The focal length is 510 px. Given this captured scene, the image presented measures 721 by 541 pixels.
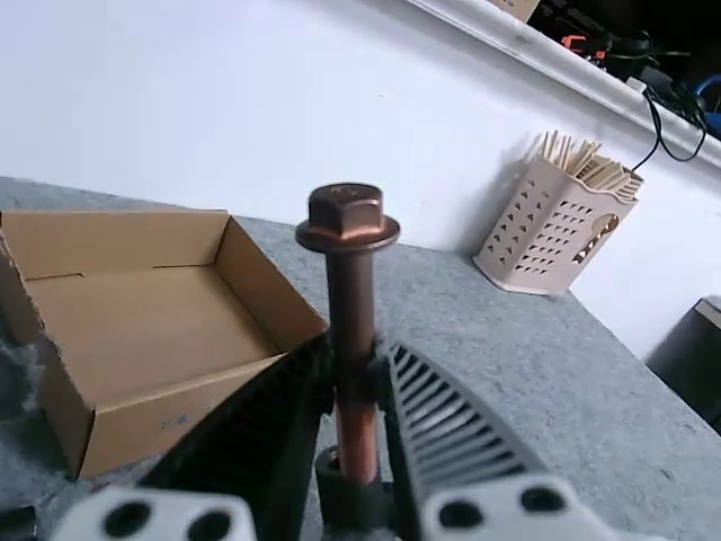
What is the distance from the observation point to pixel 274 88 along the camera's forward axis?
1.495ft

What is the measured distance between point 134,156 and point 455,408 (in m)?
0.417

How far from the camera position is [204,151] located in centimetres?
46.2

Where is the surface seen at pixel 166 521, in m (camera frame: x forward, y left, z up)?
(0.075, 0.029, -0.037)

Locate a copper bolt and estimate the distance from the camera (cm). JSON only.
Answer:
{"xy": [347, 225], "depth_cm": 10.7}

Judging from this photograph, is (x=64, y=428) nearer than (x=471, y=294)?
Yes

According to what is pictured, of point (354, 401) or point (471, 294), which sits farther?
point (471, 294)

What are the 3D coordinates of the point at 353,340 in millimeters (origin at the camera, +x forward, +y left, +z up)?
(114, 2, -16)

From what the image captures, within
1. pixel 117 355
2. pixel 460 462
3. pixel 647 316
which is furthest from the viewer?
pixel 647 316

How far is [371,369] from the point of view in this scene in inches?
4.50

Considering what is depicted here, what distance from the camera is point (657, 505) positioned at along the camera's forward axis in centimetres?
43.5

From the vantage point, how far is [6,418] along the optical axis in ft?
0.802

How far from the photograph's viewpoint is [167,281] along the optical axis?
386mm

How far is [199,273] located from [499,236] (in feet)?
1.359

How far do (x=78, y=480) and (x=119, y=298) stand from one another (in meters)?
0.140

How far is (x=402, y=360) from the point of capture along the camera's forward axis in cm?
11.1

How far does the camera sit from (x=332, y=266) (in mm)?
111

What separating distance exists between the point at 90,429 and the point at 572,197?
56.5 cm
